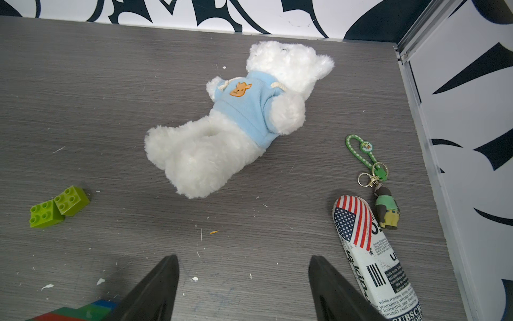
- Would the flag-printed pouch seen at column 372, row 263 be on the left or right hand side of a person looking over the camera's shoulder?
- right
- Measuring sideways from the flag-printed pouch seen at column 372, row 263, which edge of the frame, right or left, could a ruler reach in the shortest distance?
- right
